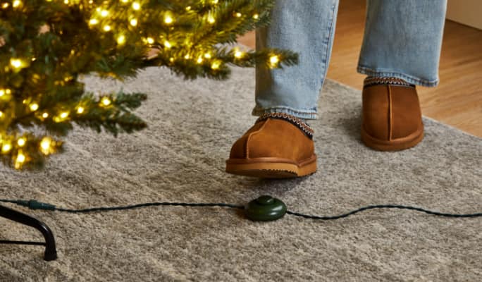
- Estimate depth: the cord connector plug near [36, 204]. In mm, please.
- It's about 1576 millimeters away.
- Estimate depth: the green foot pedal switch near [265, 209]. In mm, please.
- It's about 1576 millimeters away.
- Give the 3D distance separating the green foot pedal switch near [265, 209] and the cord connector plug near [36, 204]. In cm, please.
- ~35.1 centimeters
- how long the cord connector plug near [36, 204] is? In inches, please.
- 2.5 inches.
